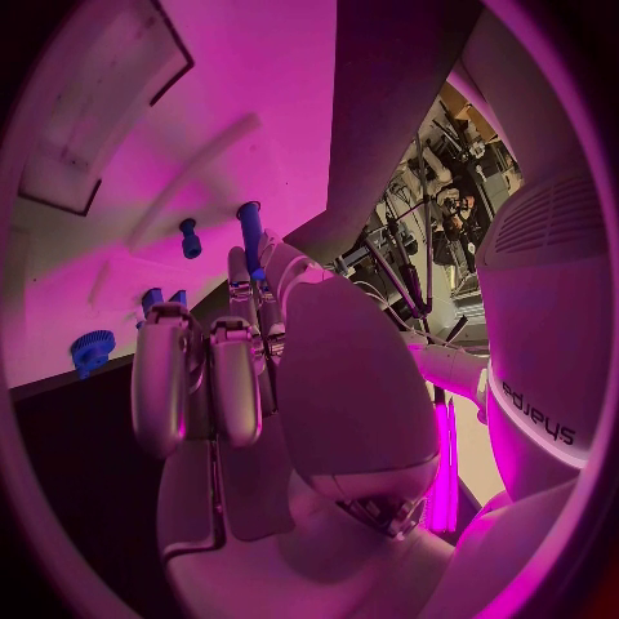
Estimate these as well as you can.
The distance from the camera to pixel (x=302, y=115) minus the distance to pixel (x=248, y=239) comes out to -42 mm.
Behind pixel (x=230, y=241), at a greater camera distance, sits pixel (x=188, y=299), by 51 mm.
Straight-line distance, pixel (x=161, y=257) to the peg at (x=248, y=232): 74 mm.
